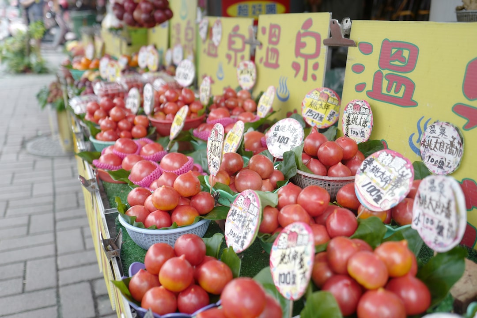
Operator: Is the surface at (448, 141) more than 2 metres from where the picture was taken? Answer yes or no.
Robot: No
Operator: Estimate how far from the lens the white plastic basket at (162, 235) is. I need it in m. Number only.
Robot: 1.11
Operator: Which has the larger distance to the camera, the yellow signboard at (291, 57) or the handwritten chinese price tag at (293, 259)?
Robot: yellow signboard
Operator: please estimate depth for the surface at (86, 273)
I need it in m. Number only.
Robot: 1.86
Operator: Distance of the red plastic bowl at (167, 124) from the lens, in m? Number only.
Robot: 1.73
